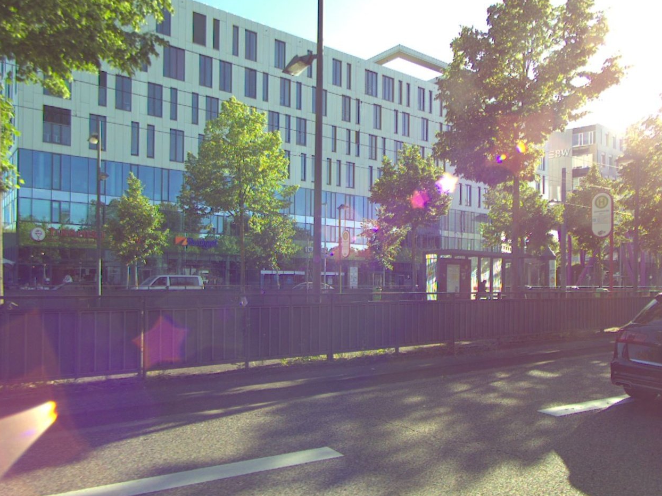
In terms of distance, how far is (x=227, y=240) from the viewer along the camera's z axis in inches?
1889

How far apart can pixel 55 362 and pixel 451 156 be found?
8581 millimetres

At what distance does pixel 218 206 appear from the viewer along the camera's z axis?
19866 mm

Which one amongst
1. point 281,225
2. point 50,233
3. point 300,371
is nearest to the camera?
point 300,371

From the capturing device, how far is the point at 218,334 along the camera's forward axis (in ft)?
21.6

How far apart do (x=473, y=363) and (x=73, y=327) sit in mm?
6190

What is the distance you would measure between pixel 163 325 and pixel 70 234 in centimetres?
3760

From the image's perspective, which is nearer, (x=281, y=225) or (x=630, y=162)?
(x=630, y=162)

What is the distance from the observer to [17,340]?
505 cm

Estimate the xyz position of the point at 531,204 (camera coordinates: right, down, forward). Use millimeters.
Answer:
(11872, -2426, 32721)

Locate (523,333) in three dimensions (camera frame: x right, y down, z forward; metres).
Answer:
(3.96, 1.70, 11.18)

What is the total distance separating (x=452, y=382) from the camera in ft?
24.6

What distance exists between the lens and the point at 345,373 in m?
7.07

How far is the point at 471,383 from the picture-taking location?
7547 millimetres

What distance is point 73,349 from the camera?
5.39 m

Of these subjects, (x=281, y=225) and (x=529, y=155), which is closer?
(x=529, y=155)

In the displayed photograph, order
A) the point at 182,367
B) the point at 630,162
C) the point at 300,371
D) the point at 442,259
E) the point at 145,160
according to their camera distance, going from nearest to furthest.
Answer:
the point at 182,367
the point at 300,371
the point at 630,162
the point at 442,259
the point at 145,160

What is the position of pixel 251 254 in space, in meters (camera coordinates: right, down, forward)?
(-5.39, 0.41, 35.21)

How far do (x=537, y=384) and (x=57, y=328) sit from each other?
635 cm

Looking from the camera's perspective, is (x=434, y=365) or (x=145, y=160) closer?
(x=434, y=365)

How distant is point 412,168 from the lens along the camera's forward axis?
26.2 meters

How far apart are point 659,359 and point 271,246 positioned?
30.2 m

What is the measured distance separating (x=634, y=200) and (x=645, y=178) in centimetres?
102
